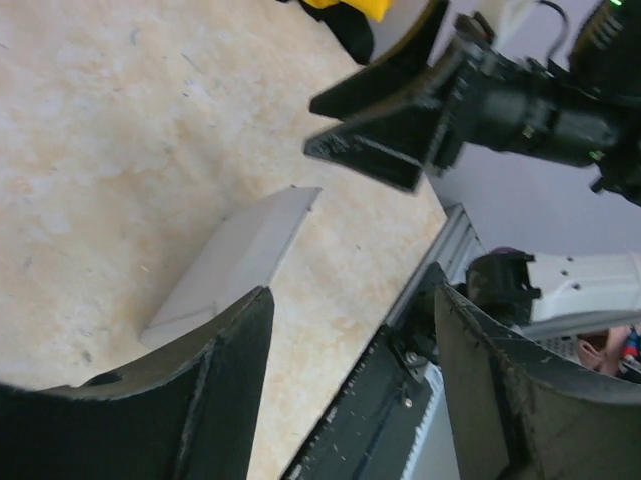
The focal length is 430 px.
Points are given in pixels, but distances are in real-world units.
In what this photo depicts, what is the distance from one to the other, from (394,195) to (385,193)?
1.00 inches

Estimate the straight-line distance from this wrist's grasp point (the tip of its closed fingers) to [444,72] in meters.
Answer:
0.150

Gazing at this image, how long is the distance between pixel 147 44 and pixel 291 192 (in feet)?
0.624

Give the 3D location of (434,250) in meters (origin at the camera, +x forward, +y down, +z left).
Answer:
(0.669, 0.016, -0.179)

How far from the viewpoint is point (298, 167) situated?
1.573ft

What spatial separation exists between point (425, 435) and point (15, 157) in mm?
466

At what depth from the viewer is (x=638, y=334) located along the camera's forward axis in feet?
2.601

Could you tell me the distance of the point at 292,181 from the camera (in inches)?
18.28

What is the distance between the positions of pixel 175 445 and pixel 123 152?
30.2cm

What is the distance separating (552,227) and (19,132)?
2.469 ft

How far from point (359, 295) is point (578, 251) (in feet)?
1.569

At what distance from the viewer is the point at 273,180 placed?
1.453ft

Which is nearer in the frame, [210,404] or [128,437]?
[128,437]

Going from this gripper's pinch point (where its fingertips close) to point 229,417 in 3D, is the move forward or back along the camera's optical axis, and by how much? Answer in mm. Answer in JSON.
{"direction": "back", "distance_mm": 52}

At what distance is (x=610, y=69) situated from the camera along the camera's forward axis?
23.7cm

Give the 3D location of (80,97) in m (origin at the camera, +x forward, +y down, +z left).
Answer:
(0.317, -0.101, 0.169)

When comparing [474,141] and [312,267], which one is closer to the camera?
[474,141]

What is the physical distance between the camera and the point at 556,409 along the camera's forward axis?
0.055 meters

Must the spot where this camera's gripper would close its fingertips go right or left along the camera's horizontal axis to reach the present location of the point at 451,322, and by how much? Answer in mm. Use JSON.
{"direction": "right", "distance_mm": 25}

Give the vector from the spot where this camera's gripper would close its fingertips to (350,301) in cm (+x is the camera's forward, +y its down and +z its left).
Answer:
(32.7, 4.8, -2.2)

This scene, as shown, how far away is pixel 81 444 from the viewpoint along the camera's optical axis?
2.05 inches

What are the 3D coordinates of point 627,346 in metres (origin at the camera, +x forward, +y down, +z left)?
(0.771, 0.202, -0.581)

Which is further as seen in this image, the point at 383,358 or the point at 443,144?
the point at 383,358

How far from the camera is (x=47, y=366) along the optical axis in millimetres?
253

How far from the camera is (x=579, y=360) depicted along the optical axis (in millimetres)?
793

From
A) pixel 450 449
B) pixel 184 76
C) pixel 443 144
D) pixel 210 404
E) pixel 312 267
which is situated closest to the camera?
pixel 210 404

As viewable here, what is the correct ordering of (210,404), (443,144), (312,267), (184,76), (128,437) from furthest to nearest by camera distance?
(312,267) → (184,76) → (443,144) → (210,404) → (128,437)
